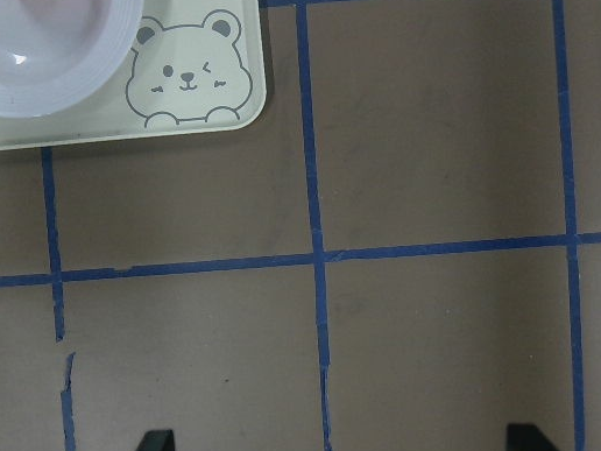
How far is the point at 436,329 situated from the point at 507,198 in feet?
0.454

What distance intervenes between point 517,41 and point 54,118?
432mm

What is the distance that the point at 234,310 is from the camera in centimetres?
50.2

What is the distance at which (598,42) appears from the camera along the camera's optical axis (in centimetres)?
50.6

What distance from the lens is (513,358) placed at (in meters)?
0.507

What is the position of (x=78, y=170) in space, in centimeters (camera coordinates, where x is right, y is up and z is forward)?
(-20.4, 5.0, 49.9)

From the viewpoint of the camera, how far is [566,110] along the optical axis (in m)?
0.507

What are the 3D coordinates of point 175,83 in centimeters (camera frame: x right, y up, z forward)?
(-11.4, 13.0, 49.9)

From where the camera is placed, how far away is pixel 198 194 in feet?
1.645

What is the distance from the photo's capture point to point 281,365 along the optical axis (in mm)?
503

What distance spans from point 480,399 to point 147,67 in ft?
1.434

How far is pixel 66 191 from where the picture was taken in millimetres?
498

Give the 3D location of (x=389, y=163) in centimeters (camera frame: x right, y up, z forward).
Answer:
(8.2, 5.7, 50.5)

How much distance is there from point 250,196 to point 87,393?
236 millimetres

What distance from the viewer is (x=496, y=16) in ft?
1.657

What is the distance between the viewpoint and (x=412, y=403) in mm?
506

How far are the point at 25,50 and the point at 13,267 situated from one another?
19.9 cm

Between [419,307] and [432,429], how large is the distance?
11.7 cm
